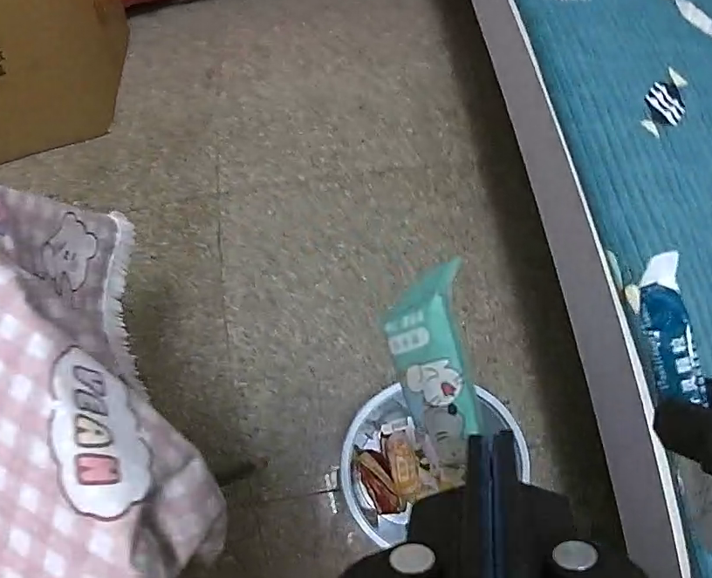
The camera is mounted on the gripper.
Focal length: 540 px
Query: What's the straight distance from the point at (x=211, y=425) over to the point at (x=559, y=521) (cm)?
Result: approx. 90.9 centimetres
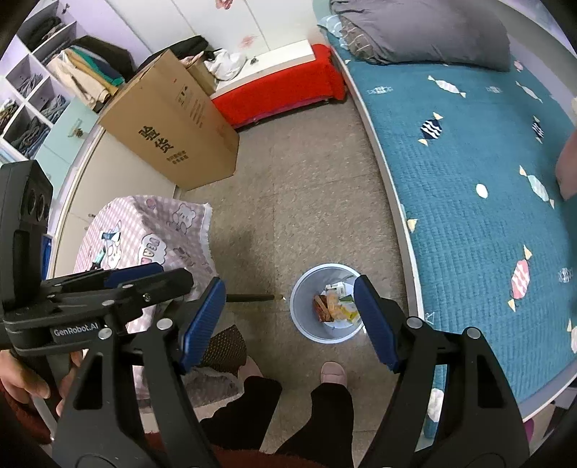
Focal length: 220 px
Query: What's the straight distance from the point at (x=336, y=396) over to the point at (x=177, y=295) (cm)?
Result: approx. 72.8 centimetres
